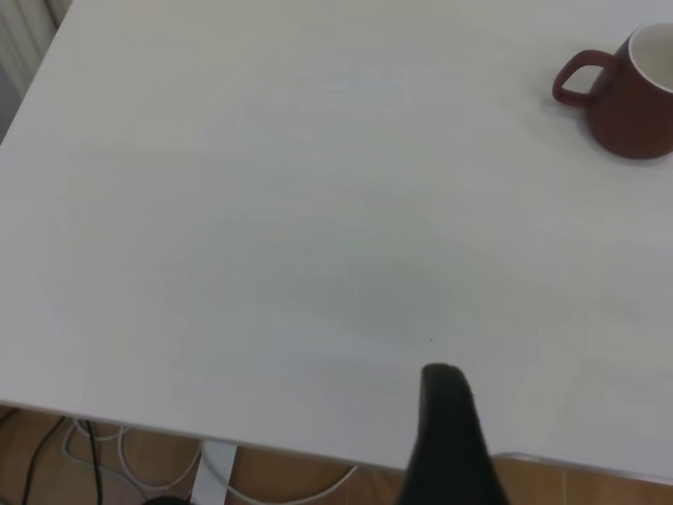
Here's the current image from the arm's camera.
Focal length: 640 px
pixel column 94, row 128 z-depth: 570 millimetres
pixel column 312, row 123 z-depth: 579 millimetres
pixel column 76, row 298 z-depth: 502 millimetres
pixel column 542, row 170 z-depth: 564 millimetres
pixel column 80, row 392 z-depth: 470 millimetres
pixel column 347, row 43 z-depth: 620 millimetres
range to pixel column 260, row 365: 483 millimetres
